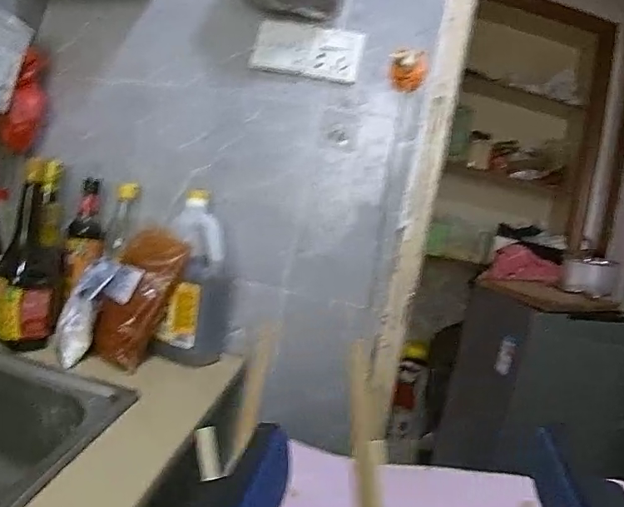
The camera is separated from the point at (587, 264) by one hundred forty-three centimetres.
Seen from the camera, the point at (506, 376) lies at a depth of one hundred twenty-one centimetres.
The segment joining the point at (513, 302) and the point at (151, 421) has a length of one hundred two centimetres.
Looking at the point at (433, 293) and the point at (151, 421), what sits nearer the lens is the point at (151, 421).
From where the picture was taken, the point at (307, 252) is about eighty-one centimetres away.
